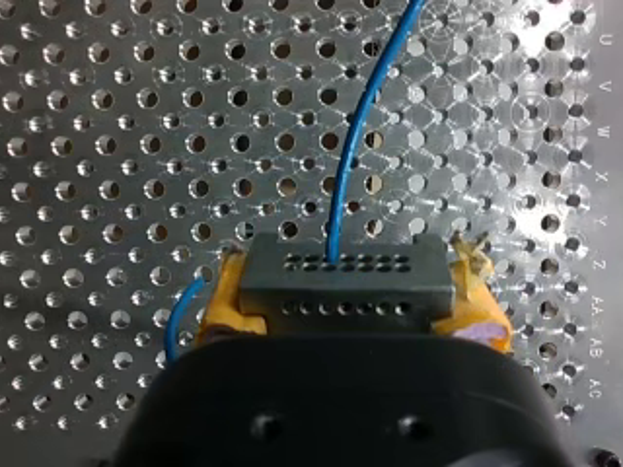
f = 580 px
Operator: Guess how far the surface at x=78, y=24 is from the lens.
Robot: Estimated at 27.6 cm.
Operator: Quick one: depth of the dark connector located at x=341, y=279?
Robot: 11.9 cm.
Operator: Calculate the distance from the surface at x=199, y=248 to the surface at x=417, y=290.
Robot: My estimate is 18.4 cm.
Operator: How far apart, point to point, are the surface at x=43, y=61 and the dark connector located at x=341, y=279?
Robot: It comes to 22.3 cm.
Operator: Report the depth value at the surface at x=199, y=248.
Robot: Its depth is about 28.4 cm.
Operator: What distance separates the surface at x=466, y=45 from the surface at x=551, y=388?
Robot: Roughly 17.1 cm in a straight line.
